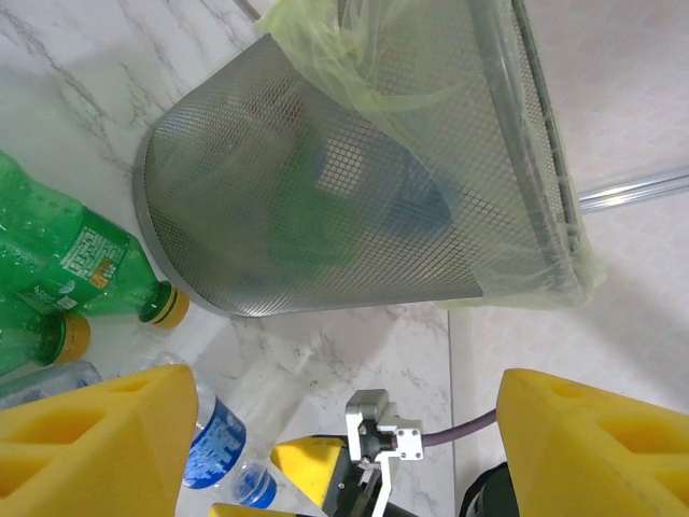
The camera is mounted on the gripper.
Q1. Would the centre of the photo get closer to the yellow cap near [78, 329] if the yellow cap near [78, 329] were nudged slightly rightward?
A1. Yes.

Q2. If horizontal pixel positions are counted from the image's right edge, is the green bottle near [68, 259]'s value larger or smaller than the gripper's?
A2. Larger.

